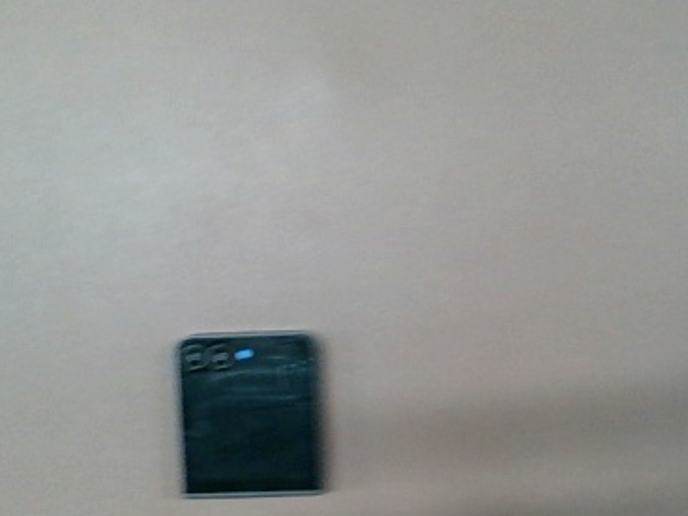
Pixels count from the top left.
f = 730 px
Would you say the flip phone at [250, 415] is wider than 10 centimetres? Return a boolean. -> False
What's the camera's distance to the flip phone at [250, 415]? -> 36.9 centimetres, roughly.
